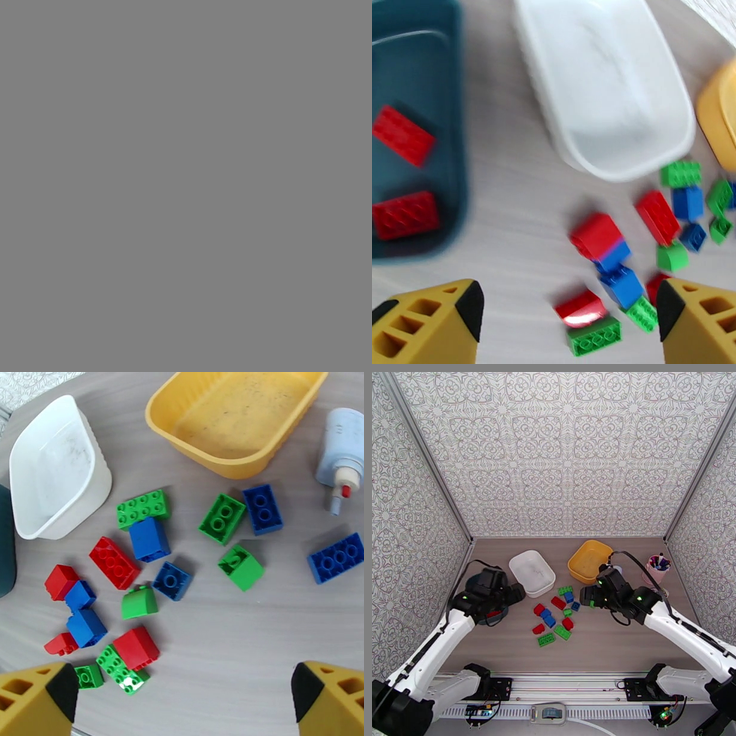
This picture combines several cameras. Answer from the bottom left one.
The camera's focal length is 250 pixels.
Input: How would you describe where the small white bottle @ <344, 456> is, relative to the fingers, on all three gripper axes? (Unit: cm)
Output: right by 13.7, up by 8.2, forward by 14.4
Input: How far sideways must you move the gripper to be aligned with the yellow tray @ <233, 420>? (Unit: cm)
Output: right by 5.5
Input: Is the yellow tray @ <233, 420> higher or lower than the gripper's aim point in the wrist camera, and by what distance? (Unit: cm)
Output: up by 10.9
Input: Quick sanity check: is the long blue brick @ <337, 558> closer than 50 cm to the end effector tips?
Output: Yes
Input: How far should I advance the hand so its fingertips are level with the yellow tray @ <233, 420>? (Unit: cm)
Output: 28.4
